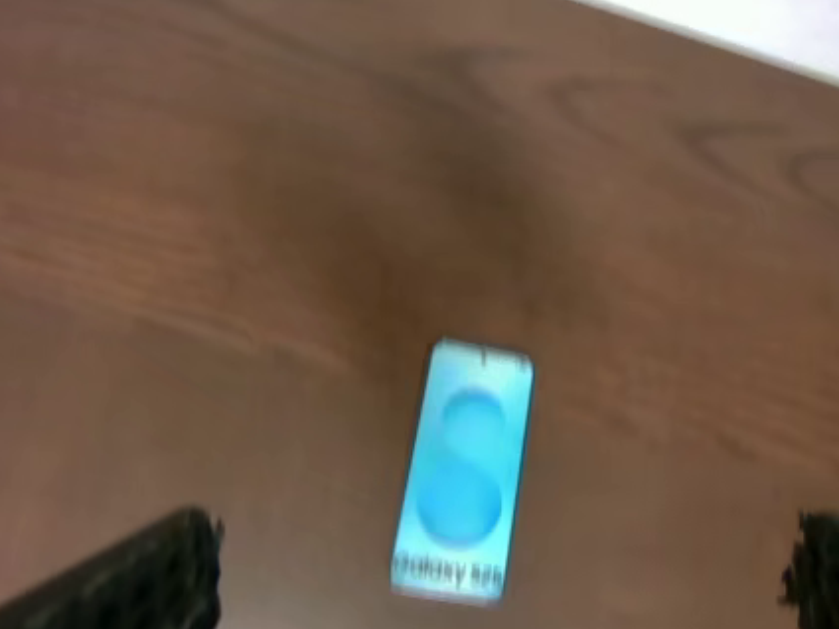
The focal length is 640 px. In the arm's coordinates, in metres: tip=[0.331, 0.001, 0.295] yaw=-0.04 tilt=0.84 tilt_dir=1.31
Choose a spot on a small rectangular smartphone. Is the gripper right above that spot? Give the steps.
Small rectangular smartphone: pixel (453, 539)
Going straight down, the gripper lands at: (376, 553)
Error right in the picture ≈ 0.044 m
Error up in the picture ≈ 0.009 m
Picture right, in the arm's axes = (cos(yaw), sin(yaw)) = (cos(-0.04), sin(-0.04)) = (0.999, -0.040)
Picture up, in the arm's axes = (-sin(yaw), cos(yaw)) = (0.040, 0.999)
Move = error right × picture right + error up × picture up = 0.044 × (0.999, -0.040) + 0.009 × (0.040, 0.999) = (0.044, 0.007) m
New position = tip + move = (0.331, 0.001) + (0.044, 0.007) = (0.375, 0.008) m
Distance to move = √(0.044² + 0.007²) = 0.045 m
Lined up (within 0.02 m)? 0.045 ≥ 0.02, so no
